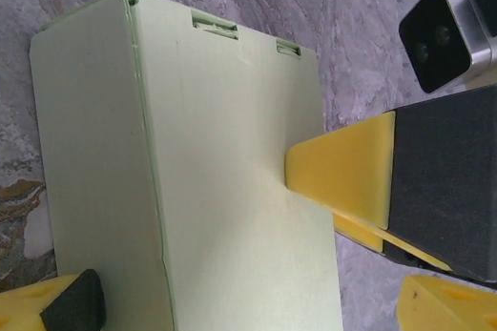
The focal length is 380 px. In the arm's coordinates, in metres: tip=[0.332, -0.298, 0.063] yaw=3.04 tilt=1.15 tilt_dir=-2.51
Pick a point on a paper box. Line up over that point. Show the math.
Paper box: pixel (238, 174)
Where the gripper would land: (224, 293)
Offset right in the image: about 0.005 m
Offset up in the image: about 0.033 m
Image right, in the arm's axes = (cos(yaw), sin(yaw)) = (cos(3.04), sin(3.04)) = (-0.995, 0.101)
Image up, in the arm's axes = (-sin(yaw), cos(yaw)) = (-0.101, -0.995)
Move = offset right * image right + offset up * image up = 0.005 * (-0.995, 0.101) + 0.033 * (-0.101, -0.995) = (-0.008, -0.032) m
New position = tip + move = (0.332, -0.298) + (-0.008, -0.032) = (0.324, -0.330) m
Distance to move = sqrt((-0.008)^2 + (-0.032)^2) = 0.033 m
Lined up before the move (within 0.02 m)? 0.033 >= 0.02, so no
